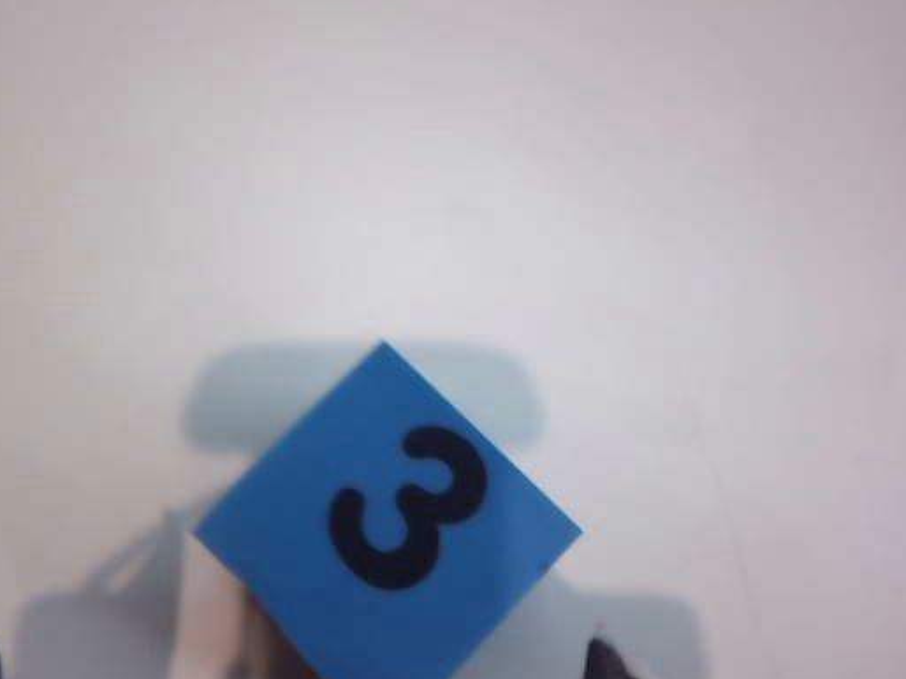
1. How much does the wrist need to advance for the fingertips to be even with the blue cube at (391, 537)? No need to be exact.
4 centimeters
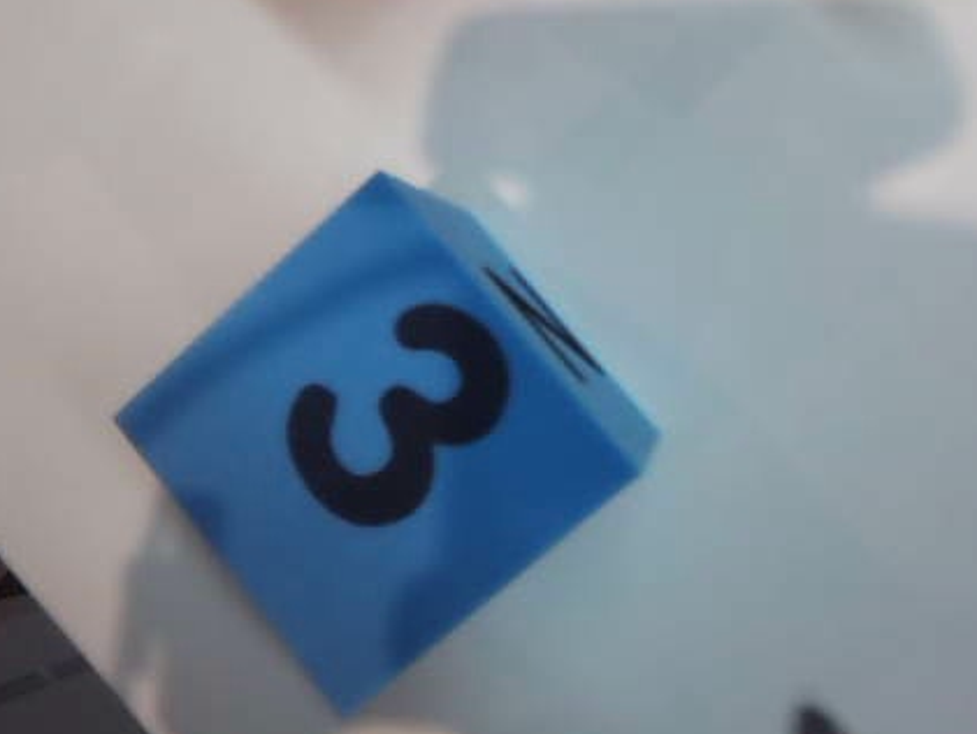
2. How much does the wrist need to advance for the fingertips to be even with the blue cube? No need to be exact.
4 centimeters
